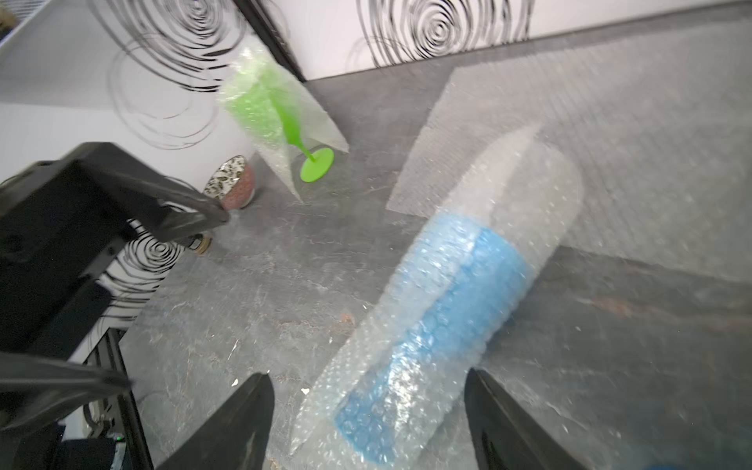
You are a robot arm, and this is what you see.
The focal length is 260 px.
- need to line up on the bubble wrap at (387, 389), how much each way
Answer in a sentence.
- Shift it 12 mm right and 81 mm down.
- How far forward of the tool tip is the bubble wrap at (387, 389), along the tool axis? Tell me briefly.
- Looks like 55 mm.
